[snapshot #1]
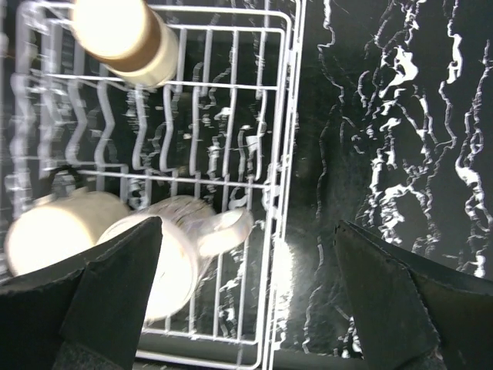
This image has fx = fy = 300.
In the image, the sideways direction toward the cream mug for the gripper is left.
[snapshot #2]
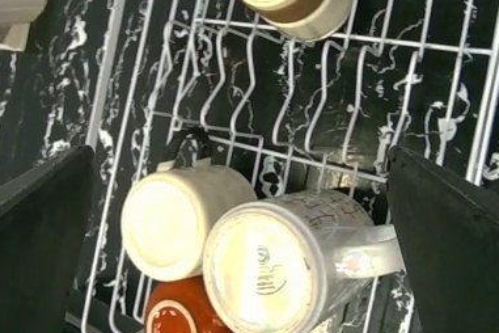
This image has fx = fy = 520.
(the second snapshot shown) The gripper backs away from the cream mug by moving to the right.
